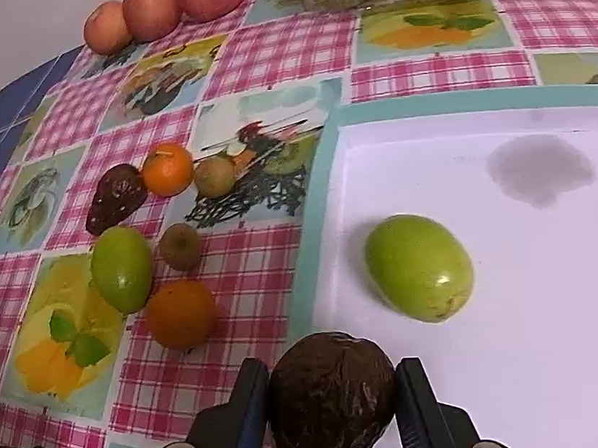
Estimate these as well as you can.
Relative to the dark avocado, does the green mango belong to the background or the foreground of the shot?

the background

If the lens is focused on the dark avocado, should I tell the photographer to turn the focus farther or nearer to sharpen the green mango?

farther

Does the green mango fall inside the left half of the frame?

no

